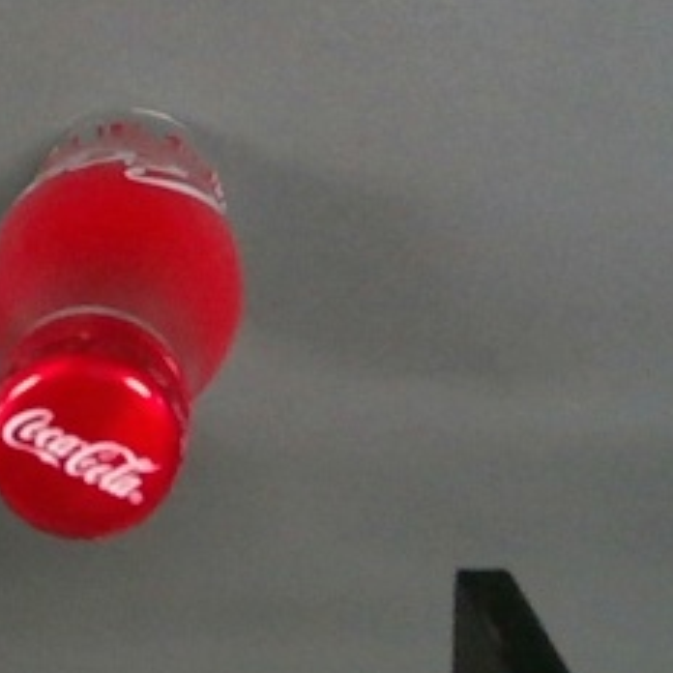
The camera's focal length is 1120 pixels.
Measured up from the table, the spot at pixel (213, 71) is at 0.0 centimetres.
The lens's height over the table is 32.1 centimetres.
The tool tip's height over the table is 17.9 centimetres.
